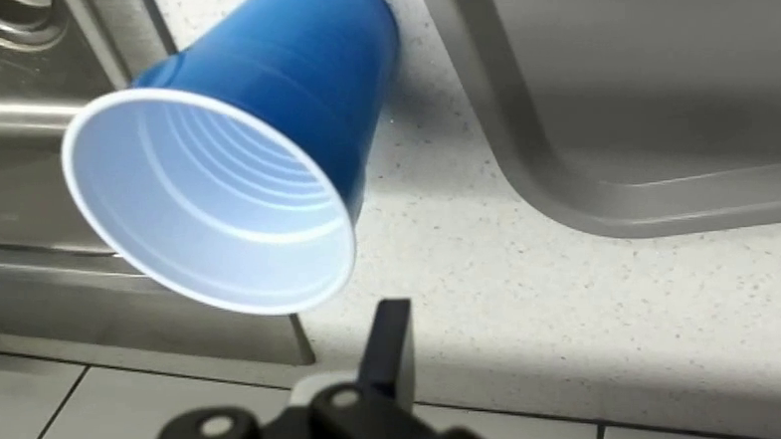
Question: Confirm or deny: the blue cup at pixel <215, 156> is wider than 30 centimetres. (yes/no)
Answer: no

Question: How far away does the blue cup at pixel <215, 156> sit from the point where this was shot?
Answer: The depth is 10.7 inches.

